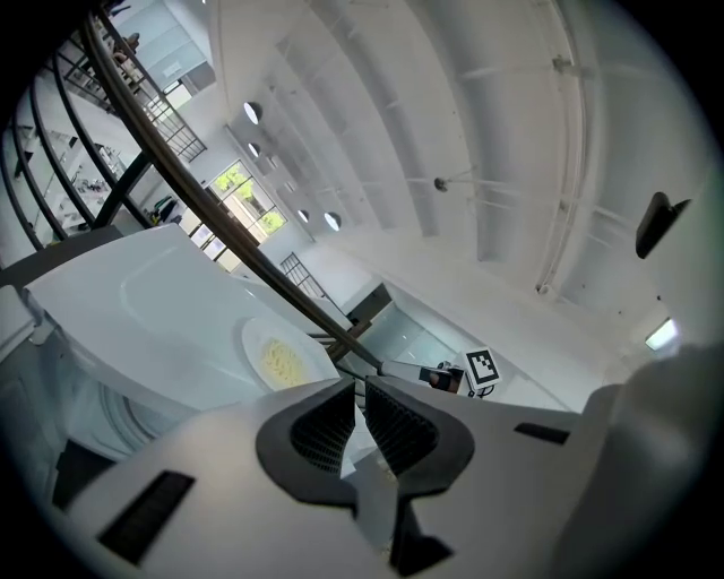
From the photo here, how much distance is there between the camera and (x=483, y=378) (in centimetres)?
21.3

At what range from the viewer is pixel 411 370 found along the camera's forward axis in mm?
251

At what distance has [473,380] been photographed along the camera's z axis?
0.210 metres
